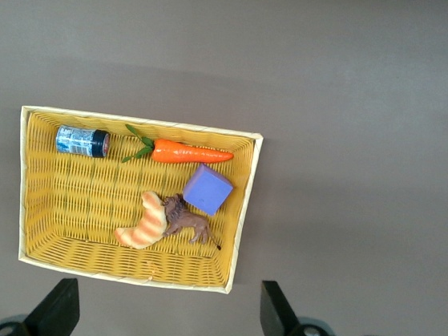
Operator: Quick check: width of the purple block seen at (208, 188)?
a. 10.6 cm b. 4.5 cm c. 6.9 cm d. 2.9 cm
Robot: c
